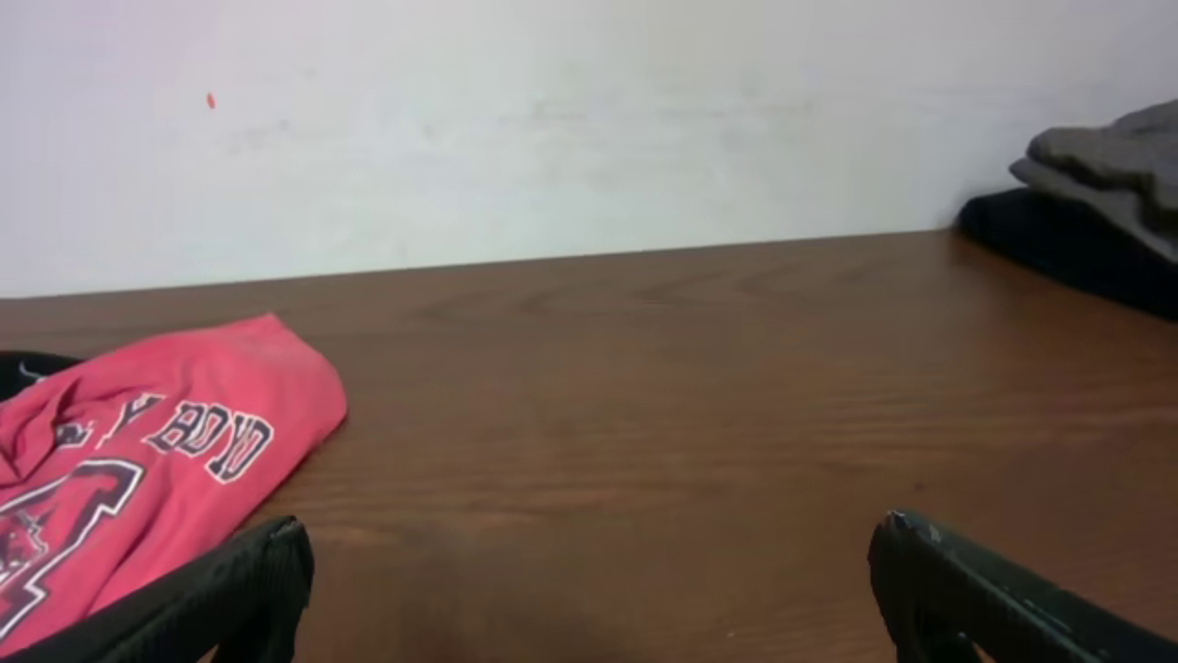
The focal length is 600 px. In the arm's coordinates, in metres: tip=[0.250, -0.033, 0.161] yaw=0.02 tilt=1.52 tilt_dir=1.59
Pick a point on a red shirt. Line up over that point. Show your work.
Red shirt: at (153, 439)
Where the gripper would land: below the picture
Offset right in the picture ~ -0.258 m
Offset up in the picture ~ 0.209 m
Picture right, in the arm's axes = (cos(yaw), sin(yaw)) = (cos(0.02), sin(0.02)) = (1.000, 0.020)
Picture up, in the arm's axes = (-sin(yaw), cos(yaw)) = (-0.020, 1.000)
Move = offset right * picture right + offset up * picture up = -0.258 * (1.000, 0.020) + 0.209 * (-0.020, 1.000) = (-0.262, 0.204) m
New position = tip + move = (0.250, -0.033) + (-0.262, 0.204) = (-0.012, 0.171) m
Length of the move = sqrt((-0.262)**2 + 0.204**2) = 0.332 m
Lined up to begin with (within 0.02 m)? 0.332 >= 0.02, so no
